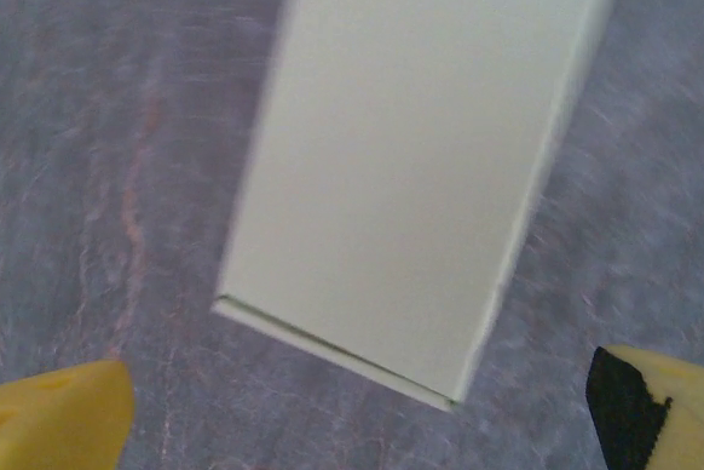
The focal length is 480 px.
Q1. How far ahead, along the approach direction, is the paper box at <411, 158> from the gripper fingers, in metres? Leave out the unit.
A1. 0.082

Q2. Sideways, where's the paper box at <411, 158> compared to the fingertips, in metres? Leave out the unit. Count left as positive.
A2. -0.018

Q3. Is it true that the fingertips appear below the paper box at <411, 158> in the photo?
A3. yes

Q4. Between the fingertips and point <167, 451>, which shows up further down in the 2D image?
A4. point <167, 451>

